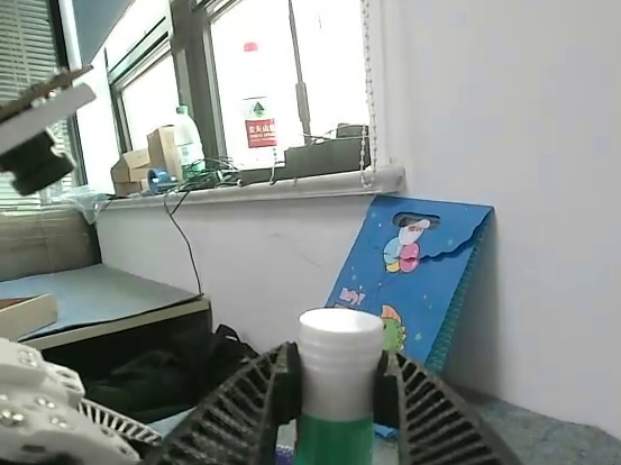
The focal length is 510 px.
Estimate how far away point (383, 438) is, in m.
0.509
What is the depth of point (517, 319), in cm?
53.9
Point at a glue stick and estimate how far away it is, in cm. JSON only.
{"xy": [340, 339], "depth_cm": 11.8}
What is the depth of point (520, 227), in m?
0.522
